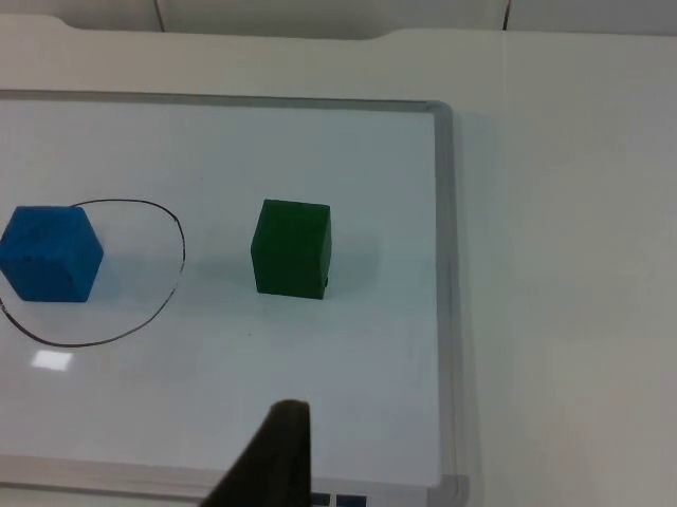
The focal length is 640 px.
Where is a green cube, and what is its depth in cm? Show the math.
Location: (293, 250)
Endpoints: (286, 295), (296, 202)
Span in the image = sqrt((296 - 286)^2 + (295 - 202)^2) = 94 px
Physical span ≈ 6.8 cm
Depth = focal length * physical span / span in the image = 640 * 6.8 / 94 = 46.3 cm
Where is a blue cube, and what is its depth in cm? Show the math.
Location: (49, 255)
Endpoints: (51, 206), (51, 301)
Span in the image = 301 - 206 = 95 px
Physical span ≈ 6.9 cm
Depth = focal length * physical span / span in the image = 640 * 6.9 / 95 = 46.5 cm
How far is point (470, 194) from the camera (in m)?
0.541
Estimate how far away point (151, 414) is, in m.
0.418
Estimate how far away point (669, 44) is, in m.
0.670
